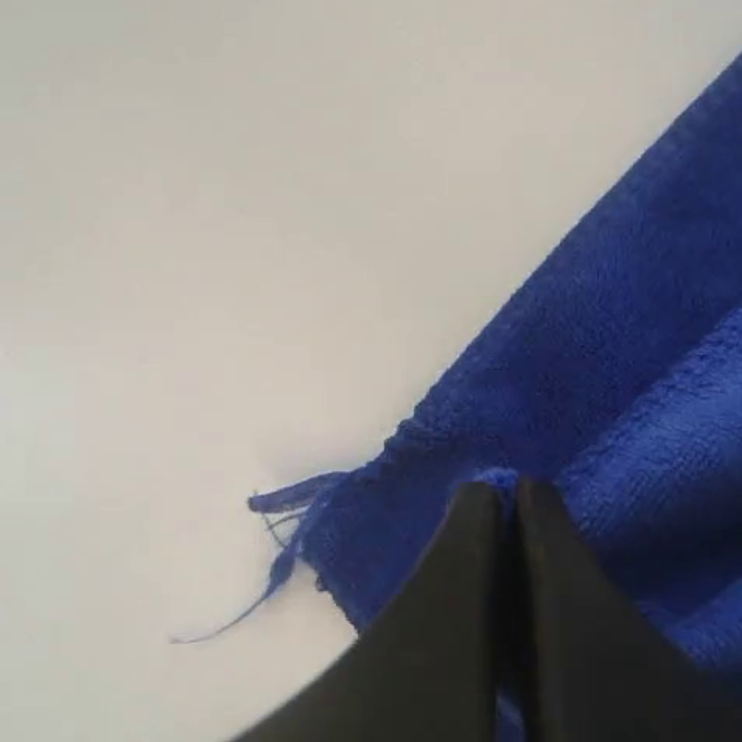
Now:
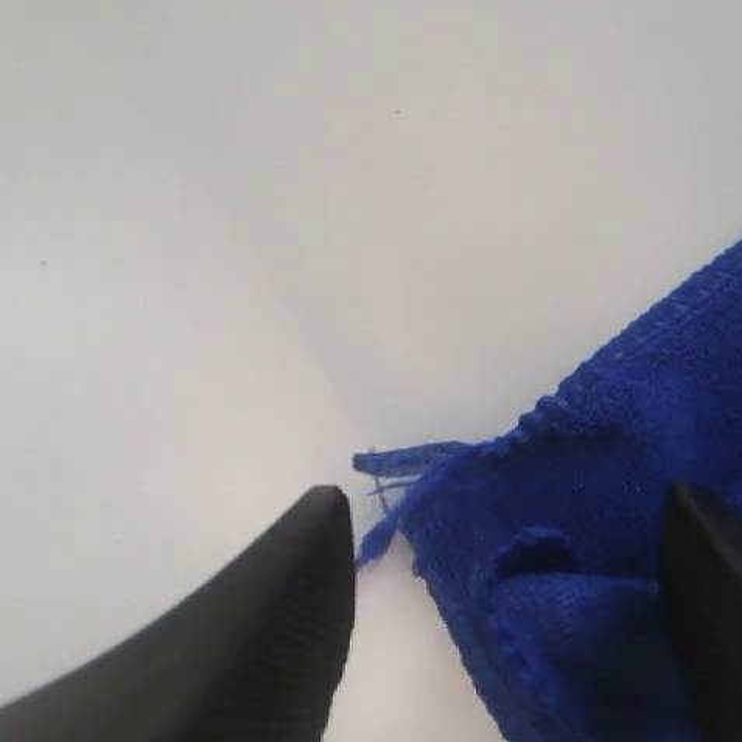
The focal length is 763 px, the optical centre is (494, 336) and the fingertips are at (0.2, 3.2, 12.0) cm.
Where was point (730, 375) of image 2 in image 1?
[552, 374]
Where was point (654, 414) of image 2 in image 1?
[495, 419]
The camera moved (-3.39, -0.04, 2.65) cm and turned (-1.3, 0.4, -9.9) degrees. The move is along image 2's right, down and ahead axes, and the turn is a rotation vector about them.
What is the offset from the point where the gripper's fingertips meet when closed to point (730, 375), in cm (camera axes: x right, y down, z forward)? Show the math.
Match in image 1: (552, 374)
Lens distortion: small
With the camera's turn undone = (552, 374) rotated by (1.3, -0.4, 9.9) degrees = (541, 366)
Disparity in x = 541 − 730 = -189 px
Pixels from centre = 541 − 494 = 47 px
Depth = (focal length × move right − pixels from centre × move ahead) ÷ disparity = (763 × (-3.39) − 47 × 2.65) ÷ (-189) = (-2586.57 − 124.55) ÷ (-189) = -2711.12 ÷ (-189) = 14.3 cm
Right of the camera = (x − centre x) × depth ÷ focal length = (730 − 494) × 14.3 ÷ 763 = 4.4 cm
Down from the camera = (y − centre y) × depth ÷ focal length = (375 − 336) × 14.3 ÷ 763 = 0.7 cm
Offset = (right, down, depth) − fingertips = (4.4, 0.7, 14.3) − (0.2, 3.2, 12.0) = (4.2, -2.5, 2.3) cm
Between the fingers? no
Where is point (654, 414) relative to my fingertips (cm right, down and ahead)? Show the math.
Match in image 1: (495, 419)
Lens distortion: small
With the camera's turn undone = (495, 419) rotated by (1.3, -0.4, 9.9) degrees = (477, 400)
Disparity in x = 477 − 654 = -177 px
Pixels from centre = 477 − 494 = -17 px
Depth = (focal length × move right − pixels from centre × move ahead) ÷ disparity = (763 × (-3.39) − (-17) × 2.65) ÷ (-177) = (-2586.57 − (-45.05)) ÷ (-177) = -2541.52 ÷ (-177) = 14.4 cm
Right of the camera = (x − centre x) × depth ÷ focal length = (654 − 494) × 14.4 ÷ 763 = 3.0 cm
Down from the camera = (y − centre y) × depth ÷ focal length = (414 − 336) × 14.4 ÷ 763 = 1.5 cm
Offset = (right, down, depth) − fingertips = (3.0, 1.5, 14.4) − (0.2, 3.2, 12.0) = (2.8, -1.7, 2.4) cm
Between the fingers? no
